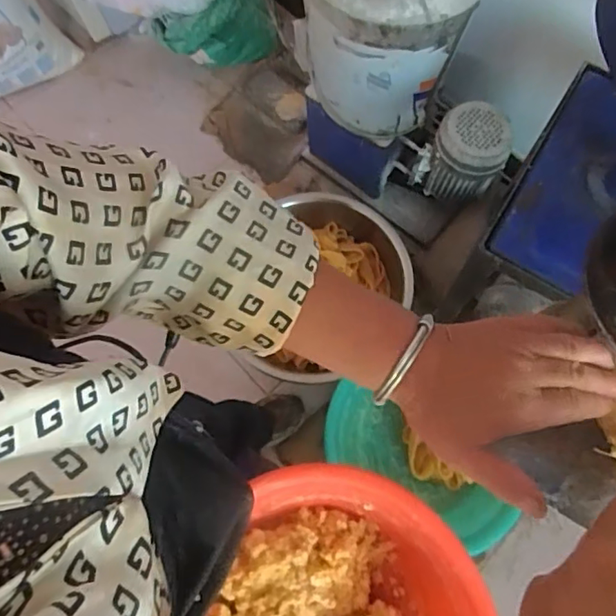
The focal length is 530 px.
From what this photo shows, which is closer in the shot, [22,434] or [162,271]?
[22,434]

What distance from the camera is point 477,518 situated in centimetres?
117.4

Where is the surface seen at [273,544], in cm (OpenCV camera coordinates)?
(-4.1, 30.9, 78.9)

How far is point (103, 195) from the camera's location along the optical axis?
30.8 centimetres

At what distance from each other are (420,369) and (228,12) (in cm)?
161.4

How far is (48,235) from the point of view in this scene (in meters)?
0.27

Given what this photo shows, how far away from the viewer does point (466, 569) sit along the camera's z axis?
2.295 feet

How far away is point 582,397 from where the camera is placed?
1.137 ft

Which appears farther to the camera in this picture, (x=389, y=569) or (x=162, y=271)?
(x=389, y=569)

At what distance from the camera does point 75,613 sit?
204 mm

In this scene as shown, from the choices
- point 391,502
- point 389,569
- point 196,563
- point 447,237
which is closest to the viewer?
point 196,563

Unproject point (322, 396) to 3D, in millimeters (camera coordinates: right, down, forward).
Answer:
(45, 210, 1397)

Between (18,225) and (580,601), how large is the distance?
304 mm

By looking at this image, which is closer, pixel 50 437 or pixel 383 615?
pixel 50 437

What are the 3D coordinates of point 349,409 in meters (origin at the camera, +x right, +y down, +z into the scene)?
(0.103, 0.222, 1.286)

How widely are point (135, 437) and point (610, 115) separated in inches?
31.90

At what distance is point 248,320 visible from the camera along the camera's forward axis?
35.4 cm

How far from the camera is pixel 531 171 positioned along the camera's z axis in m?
0.82

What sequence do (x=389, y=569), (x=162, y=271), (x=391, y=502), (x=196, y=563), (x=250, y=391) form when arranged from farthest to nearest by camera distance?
1. (x=250, y=391)
2. (x=389, y=569)
3. (x=391, y=502)
4. (x=196, y=563)
5. (x=162, y=271)

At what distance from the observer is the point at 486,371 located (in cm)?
33.6

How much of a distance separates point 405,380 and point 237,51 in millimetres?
1661

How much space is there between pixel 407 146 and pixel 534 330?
0.97 metres

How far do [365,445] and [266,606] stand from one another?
0.60 m
